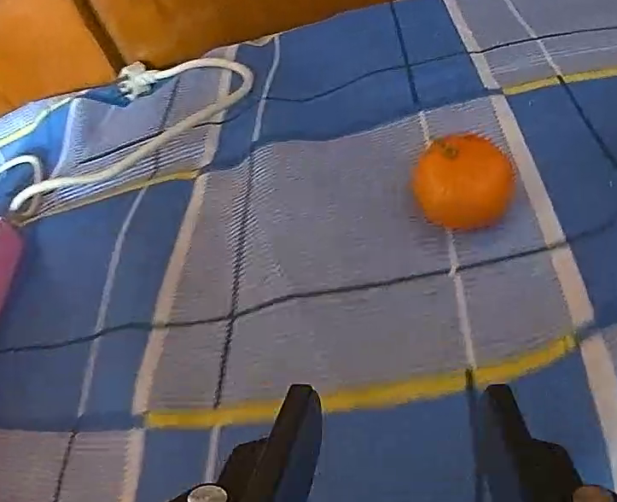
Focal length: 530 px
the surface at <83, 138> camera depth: 410 mm
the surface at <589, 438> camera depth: 119 mm
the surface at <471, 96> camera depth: 258 mm
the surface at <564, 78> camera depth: 242 mm
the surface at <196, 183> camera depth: 297 mm
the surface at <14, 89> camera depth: 463 mm
